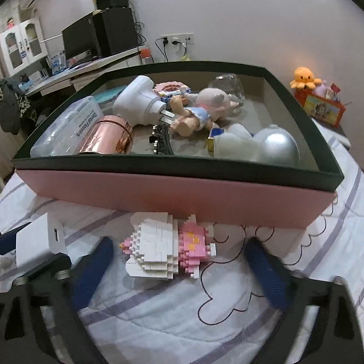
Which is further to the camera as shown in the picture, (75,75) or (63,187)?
(75,75)

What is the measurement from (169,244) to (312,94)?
1.117 m

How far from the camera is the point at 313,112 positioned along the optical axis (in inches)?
30.16

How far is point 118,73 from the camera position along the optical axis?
0.251 m

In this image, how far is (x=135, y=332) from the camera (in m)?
0.074

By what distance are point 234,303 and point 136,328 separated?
6.4cm

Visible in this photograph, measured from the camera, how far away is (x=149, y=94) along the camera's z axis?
175mm

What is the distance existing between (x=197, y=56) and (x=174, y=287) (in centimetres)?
132.5

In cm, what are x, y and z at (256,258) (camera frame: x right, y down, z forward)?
(4.5, 4.6, 9.0)

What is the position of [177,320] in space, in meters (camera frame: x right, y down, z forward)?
(-0.002, 0.083, 0.079)

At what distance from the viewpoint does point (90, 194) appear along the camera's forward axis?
119mm

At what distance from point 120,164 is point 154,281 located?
0.246ft

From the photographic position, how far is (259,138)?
0.104 metres

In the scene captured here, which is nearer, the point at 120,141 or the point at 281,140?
the point at 281,140

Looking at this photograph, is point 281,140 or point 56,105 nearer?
point 281,140

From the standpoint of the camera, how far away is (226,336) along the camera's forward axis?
0.227 ft

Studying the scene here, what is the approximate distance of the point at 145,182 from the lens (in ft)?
0.309
